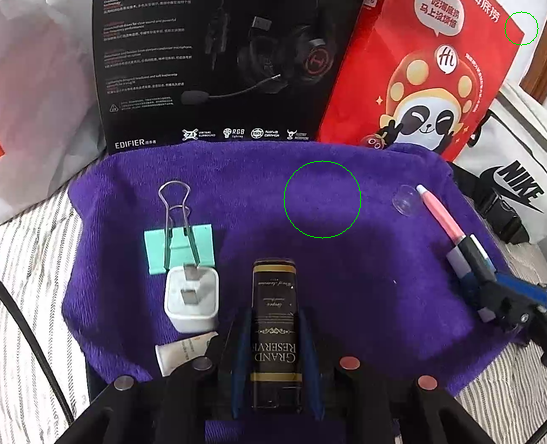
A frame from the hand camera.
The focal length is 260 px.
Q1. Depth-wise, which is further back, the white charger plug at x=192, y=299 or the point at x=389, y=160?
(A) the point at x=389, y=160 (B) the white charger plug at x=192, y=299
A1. (A)

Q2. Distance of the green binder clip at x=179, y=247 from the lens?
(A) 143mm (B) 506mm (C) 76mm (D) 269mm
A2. (A)

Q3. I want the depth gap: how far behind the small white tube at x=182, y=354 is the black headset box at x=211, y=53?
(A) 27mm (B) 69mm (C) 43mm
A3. (B)

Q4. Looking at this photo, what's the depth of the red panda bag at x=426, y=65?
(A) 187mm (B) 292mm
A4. (A)

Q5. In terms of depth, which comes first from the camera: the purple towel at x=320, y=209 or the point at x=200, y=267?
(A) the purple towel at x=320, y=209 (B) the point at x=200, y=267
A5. (B)

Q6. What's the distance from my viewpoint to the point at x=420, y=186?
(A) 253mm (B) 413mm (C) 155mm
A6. (A)

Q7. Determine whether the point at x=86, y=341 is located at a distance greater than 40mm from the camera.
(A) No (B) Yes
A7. (B)

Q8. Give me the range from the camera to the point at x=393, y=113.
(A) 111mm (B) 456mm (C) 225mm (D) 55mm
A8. (C)

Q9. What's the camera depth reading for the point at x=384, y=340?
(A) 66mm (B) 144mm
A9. (B)

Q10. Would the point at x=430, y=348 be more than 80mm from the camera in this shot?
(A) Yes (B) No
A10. (A)

